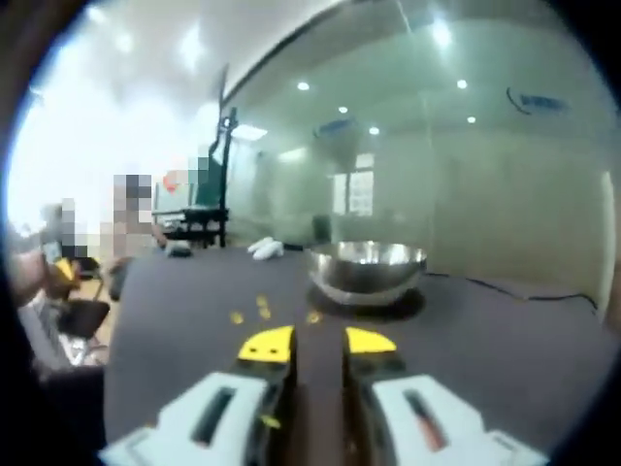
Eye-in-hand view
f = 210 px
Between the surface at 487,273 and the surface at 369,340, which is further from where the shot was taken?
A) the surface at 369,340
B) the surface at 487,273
B
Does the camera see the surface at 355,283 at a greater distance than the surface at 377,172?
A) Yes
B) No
B
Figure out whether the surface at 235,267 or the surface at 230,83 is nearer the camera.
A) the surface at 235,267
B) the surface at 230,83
A
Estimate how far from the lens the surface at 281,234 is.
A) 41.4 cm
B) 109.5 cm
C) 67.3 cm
B
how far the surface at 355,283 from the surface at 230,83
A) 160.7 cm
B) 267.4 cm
B
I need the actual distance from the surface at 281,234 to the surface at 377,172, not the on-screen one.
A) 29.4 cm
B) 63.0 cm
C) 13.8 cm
B
